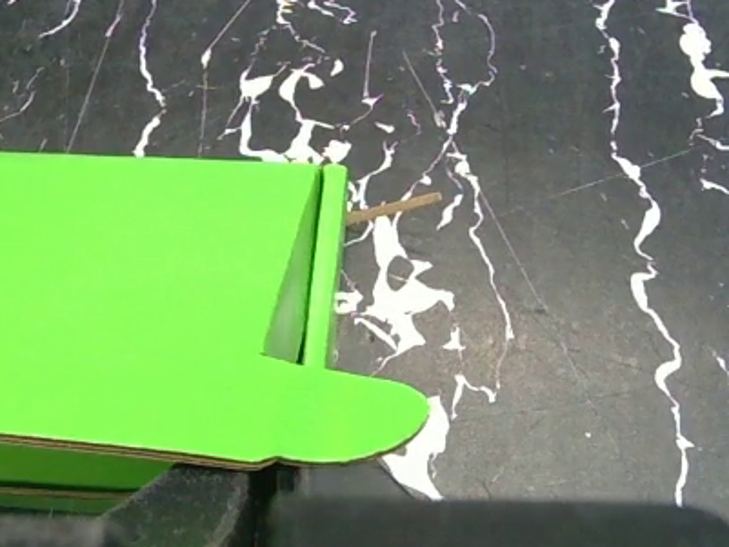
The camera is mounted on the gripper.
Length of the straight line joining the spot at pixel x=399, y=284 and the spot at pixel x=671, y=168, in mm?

80mm.

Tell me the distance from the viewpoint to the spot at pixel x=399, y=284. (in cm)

19.6cm.

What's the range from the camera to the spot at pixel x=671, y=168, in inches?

8.3in.

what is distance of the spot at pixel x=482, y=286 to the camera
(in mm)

195mm.

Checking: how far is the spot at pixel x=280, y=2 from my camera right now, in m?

0.245m.

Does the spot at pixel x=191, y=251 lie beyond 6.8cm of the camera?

Yes.

